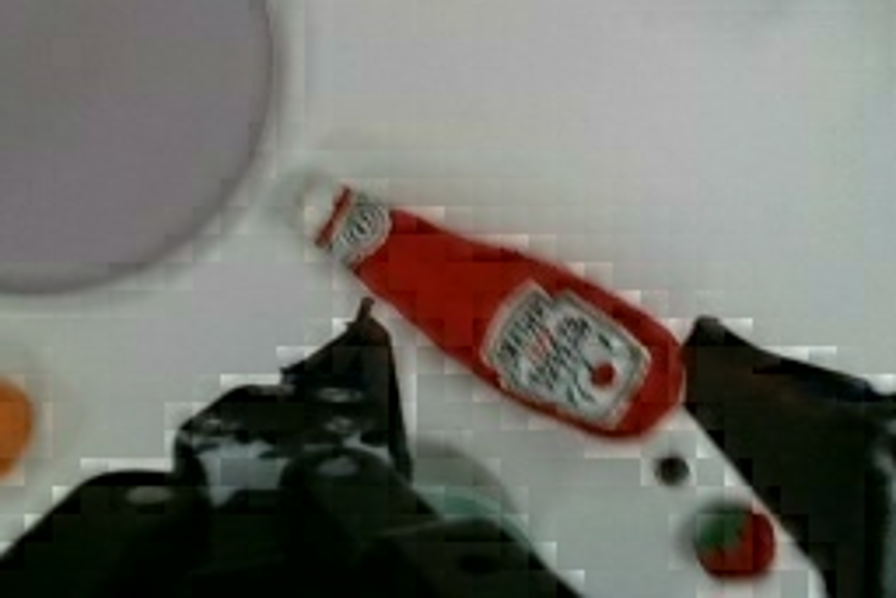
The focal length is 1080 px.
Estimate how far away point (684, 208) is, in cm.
56.3
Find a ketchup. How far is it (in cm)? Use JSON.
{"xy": [558, 344], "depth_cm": 50.2}
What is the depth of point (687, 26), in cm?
56.9
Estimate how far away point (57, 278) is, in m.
0.55
